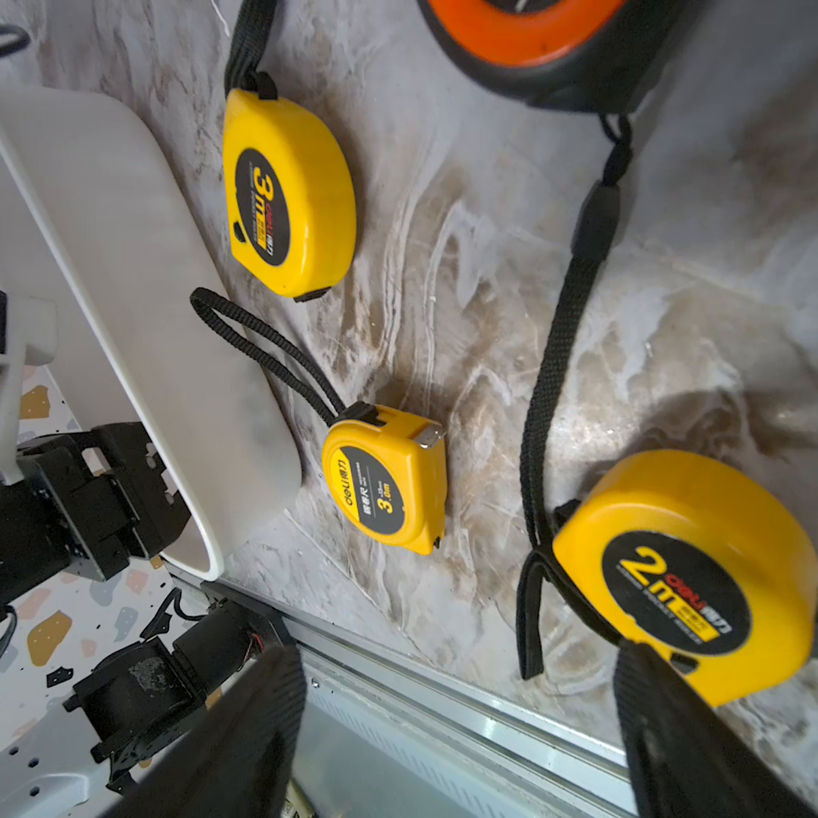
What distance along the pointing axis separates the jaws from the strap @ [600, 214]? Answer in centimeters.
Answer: 5.5 centimeters.
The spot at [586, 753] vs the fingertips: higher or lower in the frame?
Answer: Lower.
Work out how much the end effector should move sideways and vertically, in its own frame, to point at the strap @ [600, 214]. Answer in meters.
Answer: 0.032 meters right and 0.077 meters up.
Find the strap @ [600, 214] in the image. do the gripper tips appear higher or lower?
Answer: Lower.
